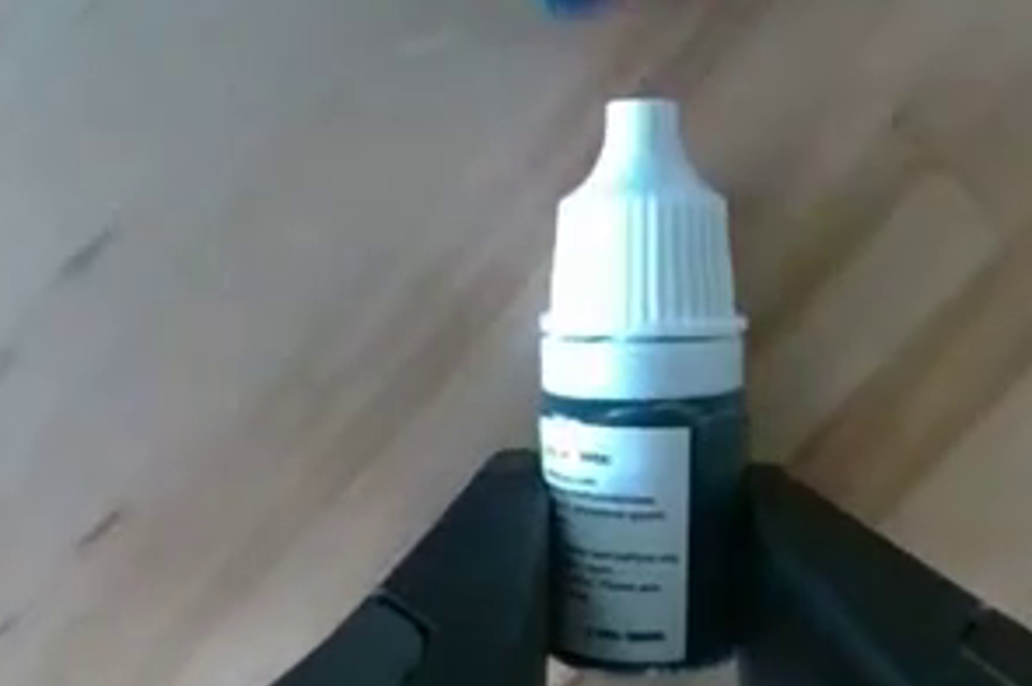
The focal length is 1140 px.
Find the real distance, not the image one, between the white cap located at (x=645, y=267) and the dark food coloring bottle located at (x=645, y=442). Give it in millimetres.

approx. 14 mm

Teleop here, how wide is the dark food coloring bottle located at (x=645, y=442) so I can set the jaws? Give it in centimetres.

approx. 1.6 cm

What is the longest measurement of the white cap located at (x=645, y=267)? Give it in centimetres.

approx. 2.1 cm

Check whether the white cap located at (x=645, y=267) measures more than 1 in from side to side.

no

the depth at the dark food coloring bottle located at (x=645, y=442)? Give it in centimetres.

approx. 9.3 cm

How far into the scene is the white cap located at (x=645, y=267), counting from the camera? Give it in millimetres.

approx. 94 mm

